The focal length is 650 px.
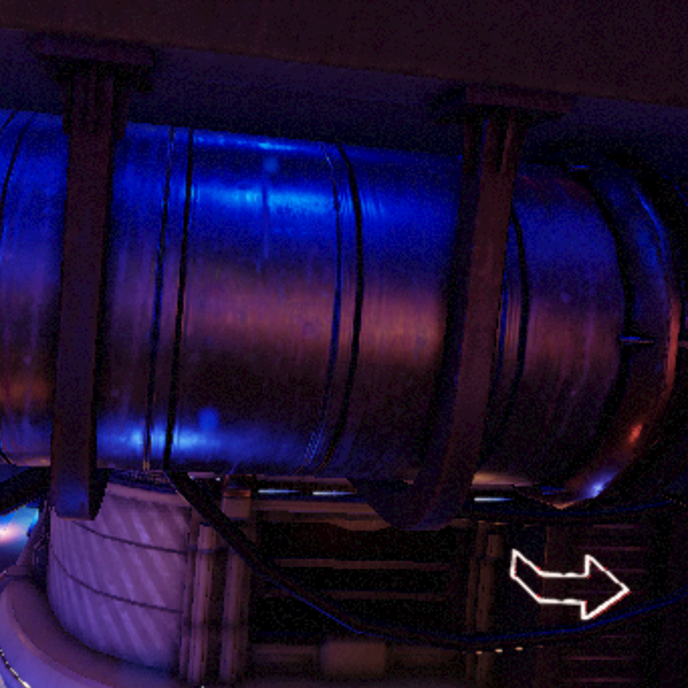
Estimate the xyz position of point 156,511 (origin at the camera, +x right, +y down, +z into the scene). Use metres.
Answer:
(-3.21, 2.78, 10.88)

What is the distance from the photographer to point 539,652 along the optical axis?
11.2 meters

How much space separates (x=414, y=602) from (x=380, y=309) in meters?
10.9

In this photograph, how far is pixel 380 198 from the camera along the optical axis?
2.79 m

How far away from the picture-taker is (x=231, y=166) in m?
2.67

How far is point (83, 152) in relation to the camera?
2.10 metres

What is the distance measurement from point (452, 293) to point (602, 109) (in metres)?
0.91

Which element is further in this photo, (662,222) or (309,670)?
(309,670)

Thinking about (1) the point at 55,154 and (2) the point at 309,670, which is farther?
(2) the point at 309,670

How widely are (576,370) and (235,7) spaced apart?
2.01 meters

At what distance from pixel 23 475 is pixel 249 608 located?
328 inches

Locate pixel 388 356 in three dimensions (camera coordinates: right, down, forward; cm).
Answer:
(16, 3, 271)

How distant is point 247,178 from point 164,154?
1.22 ft

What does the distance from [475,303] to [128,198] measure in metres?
1.42

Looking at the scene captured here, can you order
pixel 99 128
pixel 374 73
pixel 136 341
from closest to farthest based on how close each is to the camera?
pixel 99 128, pixel 374 73, pixel 136 341

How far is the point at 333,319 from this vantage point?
2624 mm

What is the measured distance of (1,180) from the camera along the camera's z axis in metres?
2.30

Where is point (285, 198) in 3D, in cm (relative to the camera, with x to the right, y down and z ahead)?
(-25, -62, 265)

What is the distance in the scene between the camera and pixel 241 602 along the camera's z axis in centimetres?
1111

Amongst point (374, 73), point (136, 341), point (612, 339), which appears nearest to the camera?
point (374, 73)

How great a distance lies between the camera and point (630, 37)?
2.45 m

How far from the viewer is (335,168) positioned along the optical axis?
9.28 feet

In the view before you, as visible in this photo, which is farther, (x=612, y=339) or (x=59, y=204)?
(x=612, y=339)
